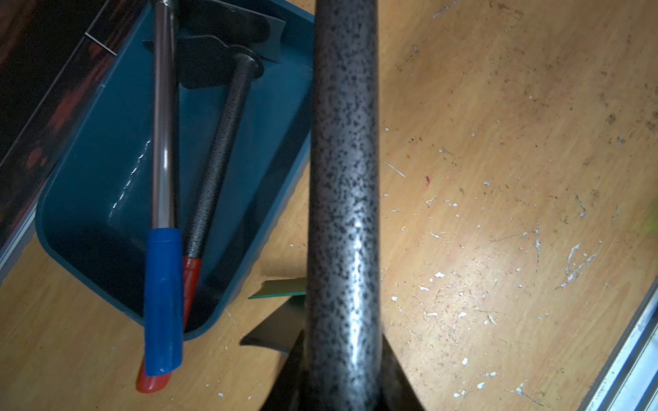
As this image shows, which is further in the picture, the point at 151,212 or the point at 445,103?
the point at 445,103

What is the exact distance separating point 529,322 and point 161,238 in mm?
400

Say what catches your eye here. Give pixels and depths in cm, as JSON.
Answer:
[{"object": "blue grip", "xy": [162, 302], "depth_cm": 19.4}, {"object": "box", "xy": [89, 142], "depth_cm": 26.7}, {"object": "hoe", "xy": [343, 178], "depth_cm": 6.2}, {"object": "red grip", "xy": [190, 281], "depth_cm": 22.9}]

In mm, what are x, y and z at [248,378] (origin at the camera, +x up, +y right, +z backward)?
(-204, -108, -292)

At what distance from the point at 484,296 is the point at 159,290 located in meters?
0.34

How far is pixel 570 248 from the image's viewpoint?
0.891 feet

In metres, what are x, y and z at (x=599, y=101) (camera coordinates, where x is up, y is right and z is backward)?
(0.121, 0.324, -0.281)

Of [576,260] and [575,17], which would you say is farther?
[575,17]

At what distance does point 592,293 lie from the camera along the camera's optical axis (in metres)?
0.27

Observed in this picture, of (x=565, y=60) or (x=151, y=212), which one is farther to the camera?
(x=565, y=60)

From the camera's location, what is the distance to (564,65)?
0.944ft

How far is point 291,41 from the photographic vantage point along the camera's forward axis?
0.28 meters

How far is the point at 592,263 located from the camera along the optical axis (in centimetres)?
26.8

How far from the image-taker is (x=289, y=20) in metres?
0.25

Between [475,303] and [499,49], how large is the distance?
0.30 metres

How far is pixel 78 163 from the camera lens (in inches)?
10.48

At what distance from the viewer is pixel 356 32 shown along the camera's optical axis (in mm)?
68

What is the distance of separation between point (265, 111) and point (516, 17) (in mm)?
345
